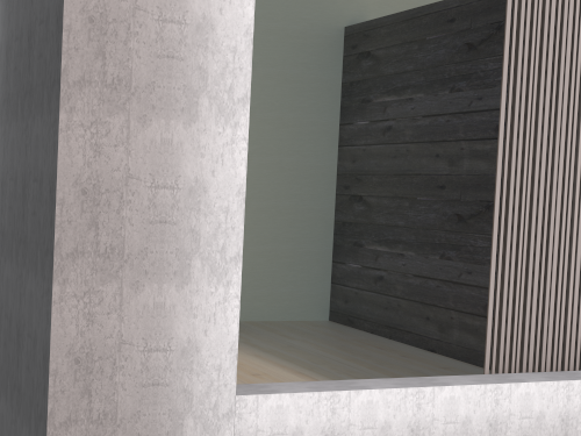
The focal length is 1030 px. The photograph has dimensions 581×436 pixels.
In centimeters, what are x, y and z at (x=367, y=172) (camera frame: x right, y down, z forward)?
(53, -31, 711)

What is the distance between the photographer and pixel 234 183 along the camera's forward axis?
3.29 meters

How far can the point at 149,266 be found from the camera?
3200 millimetres

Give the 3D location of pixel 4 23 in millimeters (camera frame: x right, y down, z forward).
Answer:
(-1097, -747, 4169)

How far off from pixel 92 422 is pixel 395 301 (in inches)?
147

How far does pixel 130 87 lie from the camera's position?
10.4 ft

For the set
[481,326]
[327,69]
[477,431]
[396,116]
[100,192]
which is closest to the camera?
[100,192]

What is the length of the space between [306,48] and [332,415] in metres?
4.39

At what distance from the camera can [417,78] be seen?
21.4 feet

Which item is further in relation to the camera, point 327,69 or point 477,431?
point 327,69

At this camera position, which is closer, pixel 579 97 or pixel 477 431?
pixel 477 431

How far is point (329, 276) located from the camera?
24.9 ft

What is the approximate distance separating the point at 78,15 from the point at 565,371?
2.31 meters

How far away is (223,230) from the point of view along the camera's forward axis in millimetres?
3286

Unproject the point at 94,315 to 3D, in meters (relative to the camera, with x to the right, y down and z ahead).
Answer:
(-0.58, 0.29, 3.14)

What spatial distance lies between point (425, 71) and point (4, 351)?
345 centimetres

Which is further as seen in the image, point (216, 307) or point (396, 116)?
point (396, 116)

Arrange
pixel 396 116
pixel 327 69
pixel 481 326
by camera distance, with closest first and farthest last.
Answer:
pixel 481 326
pixel 396 116
pixel 327 69

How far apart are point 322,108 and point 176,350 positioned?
14.6 ft

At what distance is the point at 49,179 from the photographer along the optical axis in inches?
126

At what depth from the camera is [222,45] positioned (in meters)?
3.26

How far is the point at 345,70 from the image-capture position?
7496 mm

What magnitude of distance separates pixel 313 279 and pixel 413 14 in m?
2.08
